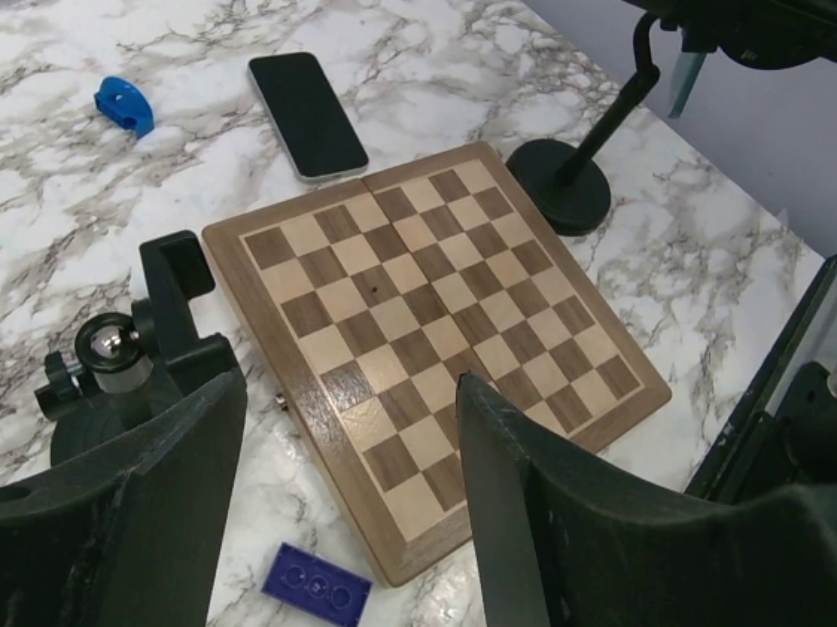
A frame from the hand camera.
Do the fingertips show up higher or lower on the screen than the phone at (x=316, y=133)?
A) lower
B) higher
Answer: A
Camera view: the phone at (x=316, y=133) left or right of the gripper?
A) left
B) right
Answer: A
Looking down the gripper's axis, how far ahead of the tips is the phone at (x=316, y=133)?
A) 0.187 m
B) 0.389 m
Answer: B
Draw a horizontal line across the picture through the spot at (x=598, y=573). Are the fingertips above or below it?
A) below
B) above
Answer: B
